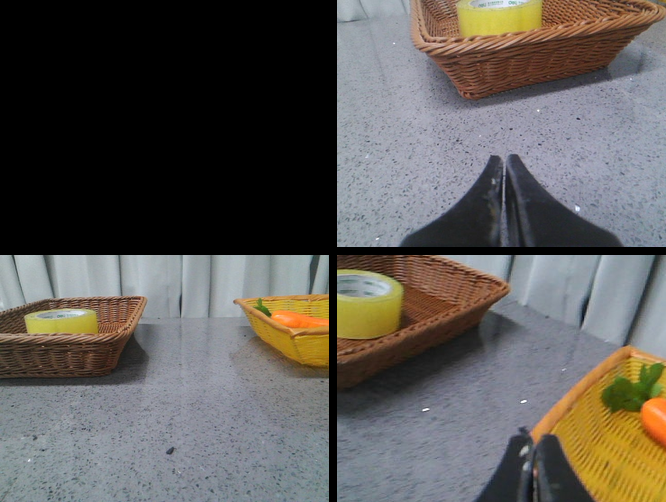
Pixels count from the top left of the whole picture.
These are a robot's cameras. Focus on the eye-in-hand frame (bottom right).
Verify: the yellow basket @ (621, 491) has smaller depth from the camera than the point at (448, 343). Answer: yes
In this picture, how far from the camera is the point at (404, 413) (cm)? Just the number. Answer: 46.8
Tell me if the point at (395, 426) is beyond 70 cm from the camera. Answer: no
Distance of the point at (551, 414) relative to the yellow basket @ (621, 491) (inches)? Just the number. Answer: 3.8
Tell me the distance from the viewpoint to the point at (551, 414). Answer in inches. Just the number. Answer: 15.6
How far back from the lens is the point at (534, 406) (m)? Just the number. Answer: 0.518
